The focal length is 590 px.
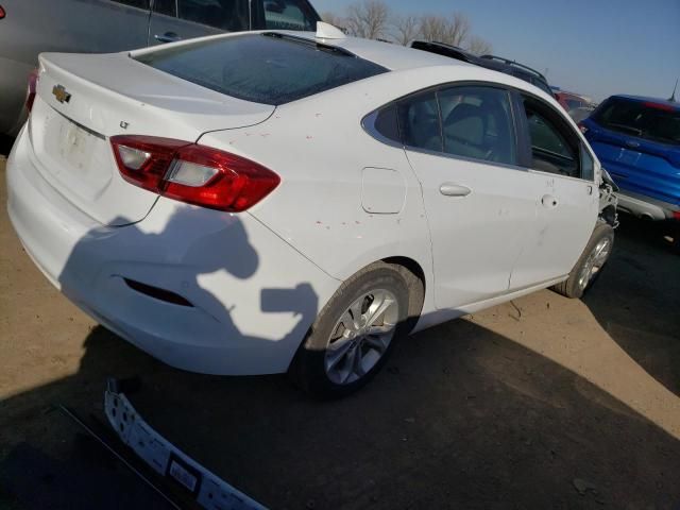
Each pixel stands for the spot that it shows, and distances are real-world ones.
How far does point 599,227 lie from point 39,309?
388 centimetres

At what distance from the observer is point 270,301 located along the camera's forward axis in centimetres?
217

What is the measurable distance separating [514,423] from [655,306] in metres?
2.84

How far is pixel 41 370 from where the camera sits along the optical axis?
8.58 ft

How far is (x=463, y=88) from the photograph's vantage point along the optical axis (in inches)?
120

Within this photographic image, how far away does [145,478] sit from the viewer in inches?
81.3

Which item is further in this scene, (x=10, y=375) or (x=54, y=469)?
(x=10, y=375)

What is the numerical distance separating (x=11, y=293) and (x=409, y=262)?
2.11 metres

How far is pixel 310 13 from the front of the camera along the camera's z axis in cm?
633

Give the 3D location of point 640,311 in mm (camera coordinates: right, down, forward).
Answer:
(2506, 475, 4945)

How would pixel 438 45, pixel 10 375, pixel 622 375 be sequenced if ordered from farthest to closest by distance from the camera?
pixel 438 45
pixel 622 375
pixel 10 375

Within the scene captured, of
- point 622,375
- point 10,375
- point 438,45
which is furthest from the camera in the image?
point 438,45

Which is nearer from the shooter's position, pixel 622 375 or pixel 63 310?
pixel 63 310

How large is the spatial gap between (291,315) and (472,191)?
3.83ft

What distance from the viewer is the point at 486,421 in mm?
2992

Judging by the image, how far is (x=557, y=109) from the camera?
12.5 ft

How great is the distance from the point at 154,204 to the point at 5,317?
1.45m

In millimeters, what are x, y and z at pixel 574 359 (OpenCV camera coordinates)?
(1522, 680, 3848)

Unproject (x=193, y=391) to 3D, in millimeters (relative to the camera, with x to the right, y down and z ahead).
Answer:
(-670, 626, 2715)

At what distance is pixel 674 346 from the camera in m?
4.38

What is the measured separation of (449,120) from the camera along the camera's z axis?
2.93 meters

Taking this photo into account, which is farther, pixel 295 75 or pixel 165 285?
pixel 295 75

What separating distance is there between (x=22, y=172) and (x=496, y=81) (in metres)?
2.40
